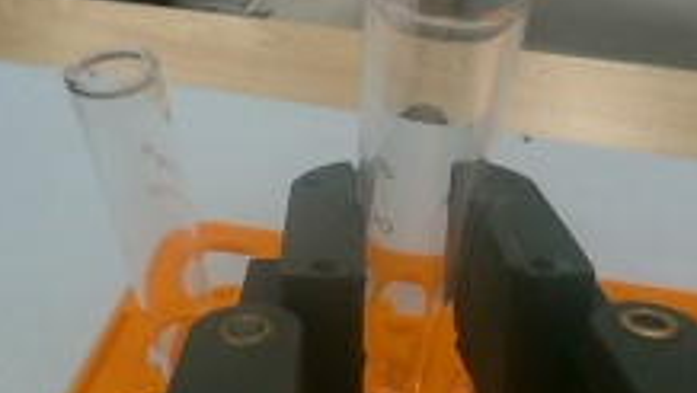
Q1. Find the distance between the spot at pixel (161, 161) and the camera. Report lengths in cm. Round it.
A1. 12 cm.

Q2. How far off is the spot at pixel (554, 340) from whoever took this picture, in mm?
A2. 78 mm.

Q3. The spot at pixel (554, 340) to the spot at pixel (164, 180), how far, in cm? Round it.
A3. 7 cm.

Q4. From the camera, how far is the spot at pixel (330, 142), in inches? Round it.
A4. 11 in.

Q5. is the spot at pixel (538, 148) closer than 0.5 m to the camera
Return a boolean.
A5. True

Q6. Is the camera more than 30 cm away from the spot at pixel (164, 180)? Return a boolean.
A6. False

